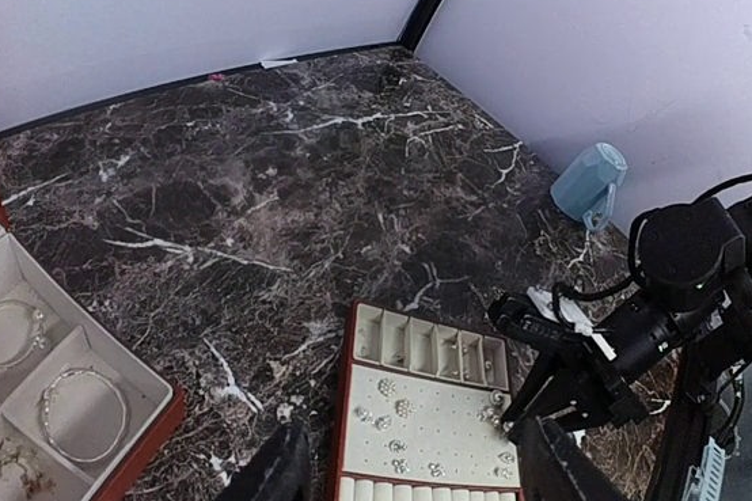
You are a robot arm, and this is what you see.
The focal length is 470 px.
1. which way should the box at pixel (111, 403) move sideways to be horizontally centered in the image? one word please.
right
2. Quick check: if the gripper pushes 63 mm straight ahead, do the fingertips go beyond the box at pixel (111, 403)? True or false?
False
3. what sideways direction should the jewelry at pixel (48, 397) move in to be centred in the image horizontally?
right
